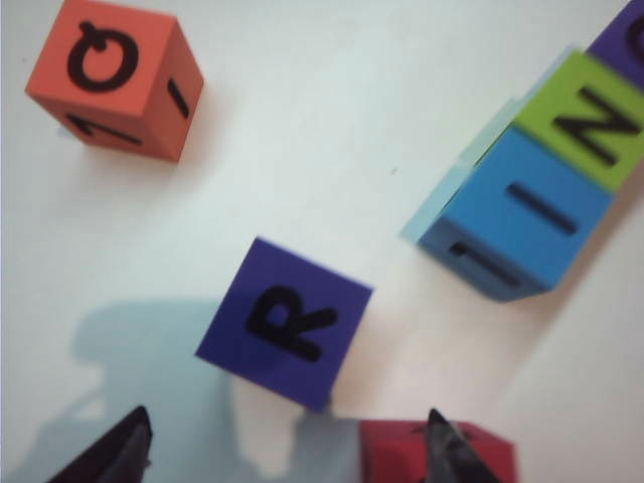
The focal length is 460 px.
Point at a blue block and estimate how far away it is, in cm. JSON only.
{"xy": [513, 230], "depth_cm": 18.2}
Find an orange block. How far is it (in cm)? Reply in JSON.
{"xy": [117, 75], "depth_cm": 19.2}
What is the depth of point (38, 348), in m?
0.214
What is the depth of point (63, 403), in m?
0.208
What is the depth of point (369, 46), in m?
0.258
